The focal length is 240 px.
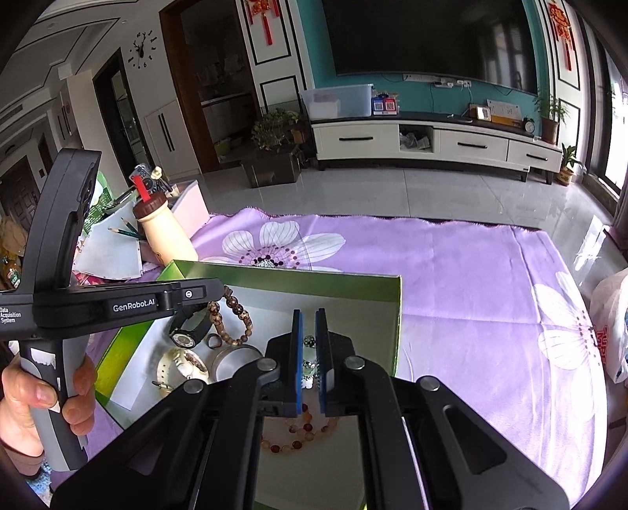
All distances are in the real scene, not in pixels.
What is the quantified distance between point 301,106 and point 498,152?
61.71 inches

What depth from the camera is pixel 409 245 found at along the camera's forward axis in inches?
13.12

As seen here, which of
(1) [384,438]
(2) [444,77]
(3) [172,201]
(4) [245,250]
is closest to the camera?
(1) [384,438]

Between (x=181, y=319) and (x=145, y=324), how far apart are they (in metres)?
0.055

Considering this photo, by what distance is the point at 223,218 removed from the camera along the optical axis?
1.627 ft

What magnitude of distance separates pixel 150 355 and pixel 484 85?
225.6 centimetres

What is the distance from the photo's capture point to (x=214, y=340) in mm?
262

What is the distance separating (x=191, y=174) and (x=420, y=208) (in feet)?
8.113

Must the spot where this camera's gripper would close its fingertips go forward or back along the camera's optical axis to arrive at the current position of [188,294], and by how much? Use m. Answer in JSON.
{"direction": "forward", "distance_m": 0.027}

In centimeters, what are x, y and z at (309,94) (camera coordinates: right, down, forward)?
(-1.1, -110.0, 139.1)

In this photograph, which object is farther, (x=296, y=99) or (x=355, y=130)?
(x=296, y=99)

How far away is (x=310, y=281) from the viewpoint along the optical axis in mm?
230

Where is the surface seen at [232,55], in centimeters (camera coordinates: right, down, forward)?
(-122.3, -311.6, 264.5)

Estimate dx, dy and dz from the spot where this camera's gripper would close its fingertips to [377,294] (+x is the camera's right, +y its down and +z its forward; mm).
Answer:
(61, 0, 87)

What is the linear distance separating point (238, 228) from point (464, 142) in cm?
161.2

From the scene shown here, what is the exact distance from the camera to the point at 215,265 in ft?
0.849

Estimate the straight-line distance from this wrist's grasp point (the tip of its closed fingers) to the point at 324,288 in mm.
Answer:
103

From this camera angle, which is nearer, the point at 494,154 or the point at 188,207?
the point at 188,207

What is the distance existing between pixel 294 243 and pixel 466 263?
0.863 feet

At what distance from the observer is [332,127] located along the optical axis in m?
1.497

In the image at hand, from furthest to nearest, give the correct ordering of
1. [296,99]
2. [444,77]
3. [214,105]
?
[214,105]
[296,99]
[444,77]

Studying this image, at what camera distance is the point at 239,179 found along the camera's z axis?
200.7cm

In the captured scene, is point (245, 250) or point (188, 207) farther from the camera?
point (188, 207)

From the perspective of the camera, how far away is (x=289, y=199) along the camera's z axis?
59.89 inches

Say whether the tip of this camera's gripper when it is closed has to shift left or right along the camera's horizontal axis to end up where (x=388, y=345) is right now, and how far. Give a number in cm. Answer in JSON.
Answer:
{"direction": "right", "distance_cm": 7.3}

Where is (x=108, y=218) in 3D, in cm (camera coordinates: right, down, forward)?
(-46.5, -8.4, 40.6)

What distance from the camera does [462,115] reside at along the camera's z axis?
4.503ft
